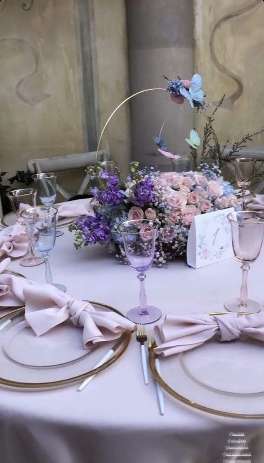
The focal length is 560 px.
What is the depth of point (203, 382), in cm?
86.5
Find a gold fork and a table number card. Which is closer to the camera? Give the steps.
Gold fork: pixel (143, 356), depth ≈ 94.3 cm
Table number card: pixel (209, 238), depth ≈ 129.2 cm
Depths: 94.3 < 129.2
Closer to the camera: gold fork
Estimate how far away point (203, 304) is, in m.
1.10
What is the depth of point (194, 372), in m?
0.89
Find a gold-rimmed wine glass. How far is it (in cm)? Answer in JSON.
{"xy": [15, 205], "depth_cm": 146.1}
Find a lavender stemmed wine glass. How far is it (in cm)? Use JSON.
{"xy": [140, 263], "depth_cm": 105.1}
